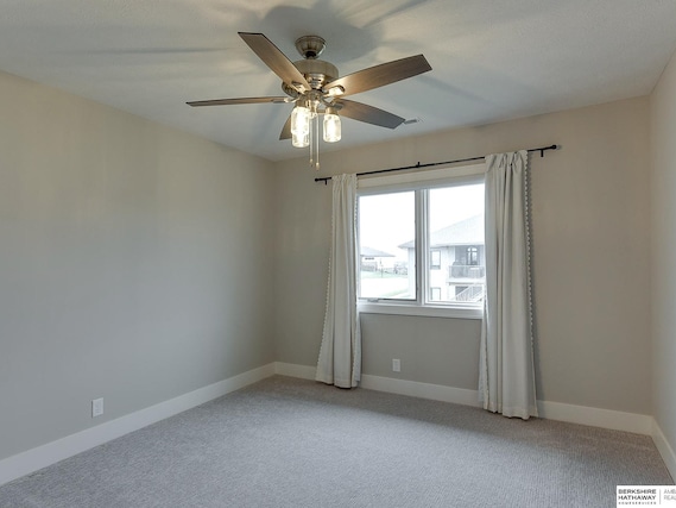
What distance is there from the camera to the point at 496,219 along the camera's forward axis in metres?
3.73

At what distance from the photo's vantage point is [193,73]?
2.69m

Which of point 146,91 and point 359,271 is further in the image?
point 359,271

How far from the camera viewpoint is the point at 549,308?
11.8 feet

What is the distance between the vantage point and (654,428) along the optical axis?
3154 mm

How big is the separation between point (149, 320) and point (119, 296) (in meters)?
0.35

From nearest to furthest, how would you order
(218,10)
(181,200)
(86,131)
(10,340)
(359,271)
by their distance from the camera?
(218,10) → (10,340) → (86,131) → (181,200) → (359,271)

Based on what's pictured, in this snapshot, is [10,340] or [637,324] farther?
[637,324]

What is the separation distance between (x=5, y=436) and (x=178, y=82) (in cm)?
253

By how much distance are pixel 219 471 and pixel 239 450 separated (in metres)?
0.31

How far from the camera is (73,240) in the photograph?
295cm

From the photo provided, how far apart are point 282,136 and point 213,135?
1.46 metres

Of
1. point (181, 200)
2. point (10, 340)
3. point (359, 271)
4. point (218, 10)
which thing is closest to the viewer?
point (218, 10)

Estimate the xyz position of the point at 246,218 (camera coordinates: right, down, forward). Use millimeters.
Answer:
(-1013, -393, 4577)

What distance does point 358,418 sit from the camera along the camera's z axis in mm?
3562

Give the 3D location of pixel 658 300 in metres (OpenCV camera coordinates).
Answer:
(2.25, 0.33, 3.03)

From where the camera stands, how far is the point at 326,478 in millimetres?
2573

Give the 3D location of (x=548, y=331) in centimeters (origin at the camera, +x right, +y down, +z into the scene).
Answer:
(176, 65, 358)

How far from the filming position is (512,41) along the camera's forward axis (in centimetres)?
241

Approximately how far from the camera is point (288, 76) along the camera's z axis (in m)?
2.04

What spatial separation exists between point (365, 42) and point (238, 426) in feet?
9.63

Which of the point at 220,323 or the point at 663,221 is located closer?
the point at 663,221

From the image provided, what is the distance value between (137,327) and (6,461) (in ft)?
3.84
